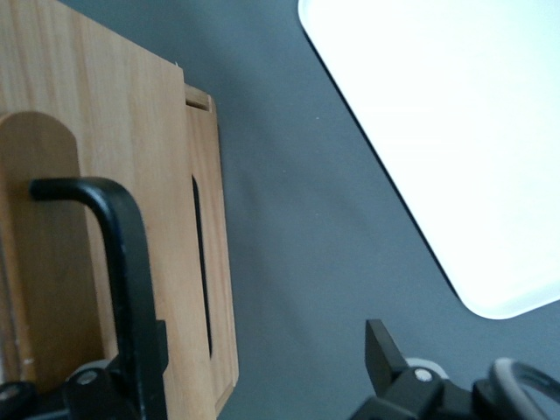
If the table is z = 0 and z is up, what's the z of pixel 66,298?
10.6 inches
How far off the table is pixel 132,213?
10.6 inches
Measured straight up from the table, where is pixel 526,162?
0.0 inches
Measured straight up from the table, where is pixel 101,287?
9.8 inches
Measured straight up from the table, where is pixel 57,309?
10.8 inches
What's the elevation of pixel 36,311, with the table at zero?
11.1 inches
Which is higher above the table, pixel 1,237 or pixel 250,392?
pixel 1,237
